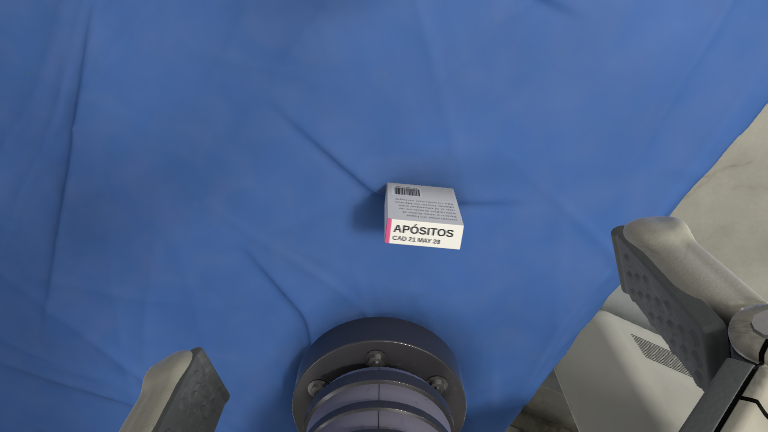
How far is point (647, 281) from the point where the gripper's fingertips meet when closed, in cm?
5.0

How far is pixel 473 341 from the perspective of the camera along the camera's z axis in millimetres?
683

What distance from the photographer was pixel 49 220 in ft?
2.026

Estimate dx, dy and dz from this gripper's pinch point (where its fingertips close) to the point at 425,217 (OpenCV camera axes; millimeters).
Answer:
(33, -21, 396)

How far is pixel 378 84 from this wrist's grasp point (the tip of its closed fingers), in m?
0.452

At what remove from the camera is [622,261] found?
11.7 cm

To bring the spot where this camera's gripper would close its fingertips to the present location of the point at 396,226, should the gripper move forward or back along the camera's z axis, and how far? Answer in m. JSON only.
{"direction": "forward", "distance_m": 0.388}

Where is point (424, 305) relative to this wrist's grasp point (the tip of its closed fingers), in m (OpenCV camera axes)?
(0.042, 0.082, 0.534)

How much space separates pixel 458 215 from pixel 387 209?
0.067m

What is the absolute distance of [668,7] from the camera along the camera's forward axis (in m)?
0.524

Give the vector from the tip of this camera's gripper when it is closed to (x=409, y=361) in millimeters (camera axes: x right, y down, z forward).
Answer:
(23, 140, 507)

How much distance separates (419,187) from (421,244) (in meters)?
0.086

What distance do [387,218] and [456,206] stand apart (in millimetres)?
79

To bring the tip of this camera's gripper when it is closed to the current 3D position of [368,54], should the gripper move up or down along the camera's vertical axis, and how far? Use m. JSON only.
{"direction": "up", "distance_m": 0.176}

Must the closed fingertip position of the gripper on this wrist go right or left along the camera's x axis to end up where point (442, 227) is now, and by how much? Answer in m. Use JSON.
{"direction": "right", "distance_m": 0.048}

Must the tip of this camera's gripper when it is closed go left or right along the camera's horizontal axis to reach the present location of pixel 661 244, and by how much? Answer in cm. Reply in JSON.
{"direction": "right", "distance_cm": 4.6}

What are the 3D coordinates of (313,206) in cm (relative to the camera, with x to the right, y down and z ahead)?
(-7.5, -1.0, 60.8)

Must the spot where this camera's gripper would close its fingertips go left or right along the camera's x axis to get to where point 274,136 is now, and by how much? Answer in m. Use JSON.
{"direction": "left", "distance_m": 0.115}

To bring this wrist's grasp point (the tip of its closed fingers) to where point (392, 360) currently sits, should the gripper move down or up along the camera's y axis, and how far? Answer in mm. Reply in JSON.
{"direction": "down", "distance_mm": 139}

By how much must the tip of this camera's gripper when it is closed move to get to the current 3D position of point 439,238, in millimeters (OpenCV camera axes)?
(46, -1, 393)
